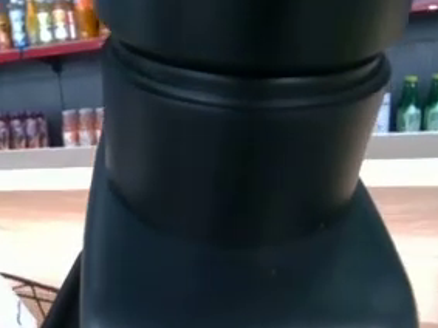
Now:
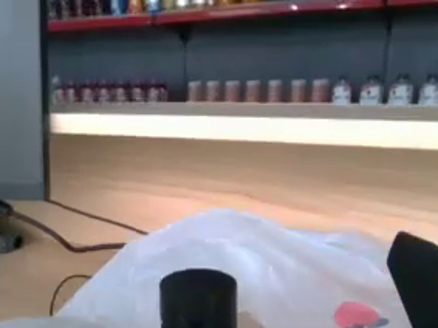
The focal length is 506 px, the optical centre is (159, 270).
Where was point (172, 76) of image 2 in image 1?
[51, 106]
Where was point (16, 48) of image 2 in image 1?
out of view
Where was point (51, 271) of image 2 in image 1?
out of view
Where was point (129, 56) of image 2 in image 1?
[7, 89]
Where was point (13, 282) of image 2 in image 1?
out of view
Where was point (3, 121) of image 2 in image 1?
out of view
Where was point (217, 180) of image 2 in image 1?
out of view
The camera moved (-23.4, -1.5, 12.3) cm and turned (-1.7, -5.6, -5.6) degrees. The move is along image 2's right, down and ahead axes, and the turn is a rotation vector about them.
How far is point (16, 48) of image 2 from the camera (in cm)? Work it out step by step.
In image 1: out of view, so can't triangulate
Depth ≈ 47.2 cm
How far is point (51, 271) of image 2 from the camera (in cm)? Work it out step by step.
In image 1: out of view, so can't triangulate
Depth ≈ 60.2 cm
